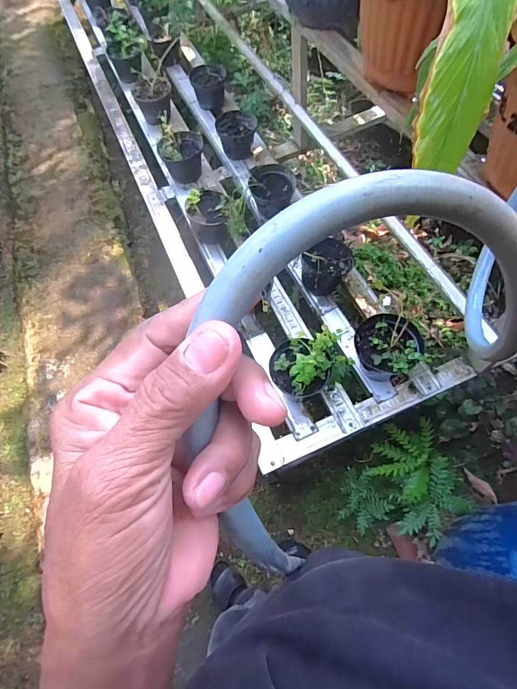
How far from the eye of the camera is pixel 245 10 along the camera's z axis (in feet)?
6.690

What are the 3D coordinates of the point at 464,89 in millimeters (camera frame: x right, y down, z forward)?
(276, -343, 495)

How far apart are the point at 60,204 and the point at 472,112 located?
191.2 cm

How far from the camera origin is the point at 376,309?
118.5 cm

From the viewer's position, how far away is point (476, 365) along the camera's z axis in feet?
3.540

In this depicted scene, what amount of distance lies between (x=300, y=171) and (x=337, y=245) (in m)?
0.859

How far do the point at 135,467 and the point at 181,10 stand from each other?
108.26 inches

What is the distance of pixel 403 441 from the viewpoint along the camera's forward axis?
1179 millimetres

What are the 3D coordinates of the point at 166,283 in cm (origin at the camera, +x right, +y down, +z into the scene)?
(-43.4, -29.0, 174.4)

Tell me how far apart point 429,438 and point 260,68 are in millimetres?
1543

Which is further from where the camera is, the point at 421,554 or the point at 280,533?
the point at 280,533

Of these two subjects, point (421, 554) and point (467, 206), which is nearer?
point (467, 206)

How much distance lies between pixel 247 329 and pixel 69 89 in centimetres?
206.7

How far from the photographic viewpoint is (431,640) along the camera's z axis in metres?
0.188

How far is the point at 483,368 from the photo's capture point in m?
1.064

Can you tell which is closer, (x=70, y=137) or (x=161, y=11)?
(x=161, y=11)

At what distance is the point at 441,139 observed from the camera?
0.526 m

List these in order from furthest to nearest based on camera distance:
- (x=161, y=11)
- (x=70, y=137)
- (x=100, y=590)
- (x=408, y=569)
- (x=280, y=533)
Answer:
1. (x=70, y=137)
2. (x=161, y=11)
3. (x=280, y=533)
4. (x=408, y=569)
5. (x=100, y=590)

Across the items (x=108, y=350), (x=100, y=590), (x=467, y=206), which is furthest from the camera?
(x=108, y=350)

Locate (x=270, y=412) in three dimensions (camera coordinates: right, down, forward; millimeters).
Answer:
(4, 23, 127)

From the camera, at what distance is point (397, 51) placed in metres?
0.841

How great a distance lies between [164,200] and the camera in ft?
4.793

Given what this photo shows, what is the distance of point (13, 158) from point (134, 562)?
8.156ft
